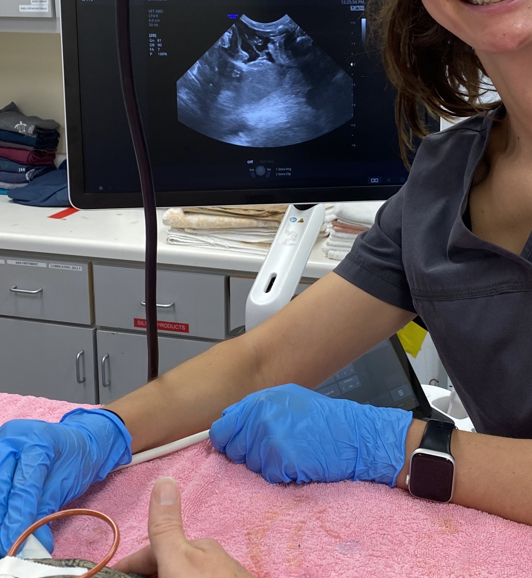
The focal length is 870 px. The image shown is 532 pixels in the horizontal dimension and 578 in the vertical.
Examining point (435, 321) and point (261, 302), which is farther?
point (261, 302)

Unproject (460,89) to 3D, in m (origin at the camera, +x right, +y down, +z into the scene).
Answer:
(0.30, -0.30, 1.30)

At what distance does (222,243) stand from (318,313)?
3.59 feet

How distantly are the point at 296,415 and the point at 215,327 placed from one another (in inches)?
54.3

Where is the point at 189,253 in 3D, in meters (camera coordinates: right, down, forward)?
(-0.20, -0.10, 2.30)

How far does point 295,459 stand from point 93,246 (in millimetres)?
1542

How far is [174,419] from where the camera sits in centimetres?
114

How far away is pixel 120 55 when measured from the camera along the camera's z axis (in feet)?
2.54

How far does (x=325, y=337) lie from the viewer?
4.09 feet

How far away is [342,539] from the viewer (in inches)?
35.1

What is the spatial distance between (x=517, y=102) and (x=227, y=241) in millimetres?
1302

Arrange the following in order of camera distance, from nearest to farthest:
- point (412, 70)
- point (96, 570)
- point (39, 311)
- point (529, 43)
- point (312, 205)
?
1. point (96, 570)
2. point (529, 43)
3. point (412, 70)
4. point (312, 205)
5. point (39, 311)

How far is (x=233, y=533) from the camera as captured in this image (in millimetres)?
909

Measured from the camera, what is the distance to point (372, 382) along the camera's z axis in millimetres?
1480

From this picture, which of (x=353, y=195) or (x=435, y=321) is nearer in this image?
(x=435, y=321)

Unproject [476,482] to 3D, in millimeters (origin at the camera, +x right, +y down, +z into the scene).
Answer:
(229, 210, 938)

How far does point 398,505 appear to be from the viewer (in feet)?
3.13

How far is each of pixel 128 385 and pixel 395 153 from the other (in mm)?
1377

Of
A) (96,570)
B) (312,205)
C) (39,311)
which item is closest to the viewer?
(96,570)

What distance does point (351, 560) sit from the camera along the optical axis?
2.81 feet

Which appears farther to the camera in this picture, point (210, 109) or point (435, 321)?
point (210, 109)

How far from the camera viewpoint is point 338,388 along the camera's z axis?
1.49 metres

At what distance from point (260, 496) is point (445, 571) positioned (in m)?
0.23
